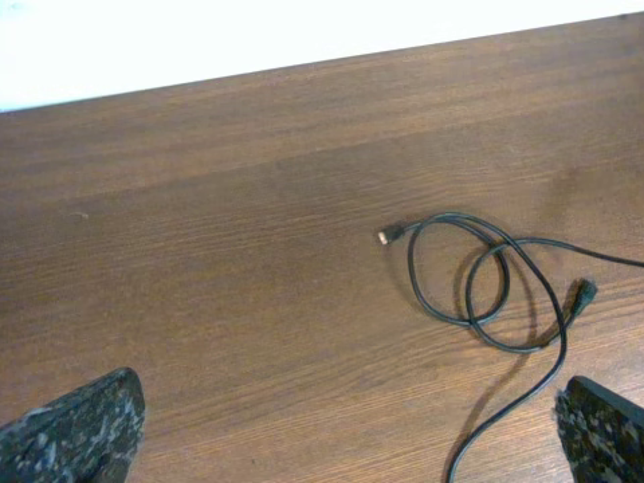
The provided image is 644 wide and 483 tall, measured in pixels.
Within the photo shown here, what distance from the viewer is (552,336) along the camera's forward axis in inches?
16.46

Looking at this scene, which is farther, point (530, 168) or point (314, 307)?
point (530, 168)

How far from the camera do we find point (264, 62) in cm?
58.1

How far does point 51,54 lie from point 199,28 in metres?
0.165

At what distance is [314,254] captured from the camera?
0.469m

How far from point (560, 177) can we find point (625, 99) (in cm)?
17.6

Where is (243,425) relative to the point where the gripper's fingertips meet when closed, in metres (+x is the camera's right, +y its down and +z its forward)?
(-0.077, 0.132, 0.303)

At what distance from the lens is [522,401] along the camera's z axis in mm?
392

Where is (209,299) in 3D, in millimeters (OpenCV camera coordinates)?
(-112, 59, 452)

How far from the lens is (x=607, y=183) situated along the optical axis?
1.620 ft

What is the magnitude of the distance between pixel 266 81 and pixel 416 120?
0.204 meters

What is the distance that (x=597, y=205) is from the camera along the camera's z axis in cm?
48.1

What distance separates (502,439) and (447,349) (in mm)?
92

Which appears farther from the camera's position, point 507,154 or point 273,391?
point 507,154

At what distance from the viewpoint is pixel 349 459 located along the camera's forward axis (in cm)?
38.1

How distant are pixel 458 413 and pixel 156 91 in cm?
52.1

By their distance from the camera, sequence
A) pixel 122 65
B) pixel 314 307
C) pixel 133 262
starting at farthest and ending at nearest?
pixel 122 65 > pixel 133 262 > pixel 314 307

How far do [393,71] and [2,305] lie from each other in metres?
0.522

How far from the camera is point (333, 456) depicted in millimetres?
383

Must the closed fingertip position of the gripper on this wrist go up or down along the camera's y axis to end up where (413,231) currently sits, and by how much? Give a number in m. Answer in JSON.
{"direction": "up", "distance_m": 0.045}

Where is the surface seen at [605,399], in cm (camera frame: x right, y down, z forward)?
(5.4, 3.0, 7.7)

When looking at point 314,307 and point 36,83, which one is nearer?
point 314,307

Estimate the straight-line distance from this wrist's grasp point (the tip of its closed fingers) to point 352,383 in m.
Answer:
0.330

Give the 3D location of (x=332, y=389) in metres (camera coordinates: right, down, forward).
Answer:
(0.010, 0.139, 0.408)

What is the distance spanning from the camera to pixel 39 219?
1.643 ft

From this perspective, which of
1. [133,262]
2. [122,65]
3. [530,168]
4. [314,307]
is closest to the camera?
[314,307]

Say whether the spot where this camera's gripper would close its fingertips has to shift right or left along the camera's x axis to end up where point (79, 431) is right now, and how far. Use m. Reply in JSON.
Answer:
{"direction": "left", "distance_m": 0.048}
